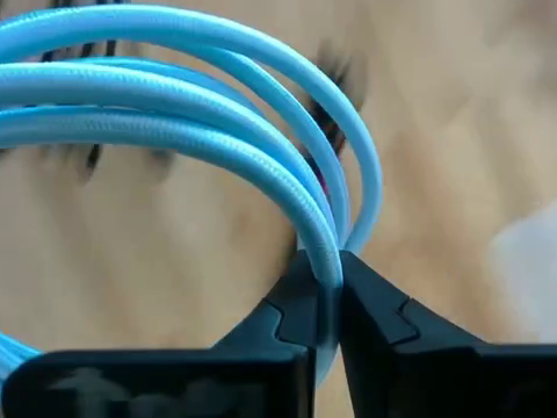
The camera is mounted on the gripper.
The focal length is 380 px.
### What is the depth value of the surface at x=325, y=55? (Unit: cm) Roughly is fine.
Approx. 27 centimetres

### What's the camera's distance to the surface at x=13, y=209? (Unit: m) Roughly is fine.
Approx. 0.24 metres

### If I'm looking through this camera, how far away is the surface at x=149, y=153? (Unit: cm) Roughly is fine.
Approx. 25 centimetres

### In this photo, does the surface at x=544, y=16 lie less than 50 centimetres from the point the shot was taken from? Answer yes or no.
Yes

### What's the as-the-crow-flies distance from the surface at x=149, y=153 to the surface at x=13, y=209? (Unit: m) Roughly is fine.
Approx. 0.09 metres

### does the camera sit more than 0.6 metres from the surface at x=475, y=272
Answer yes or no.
No

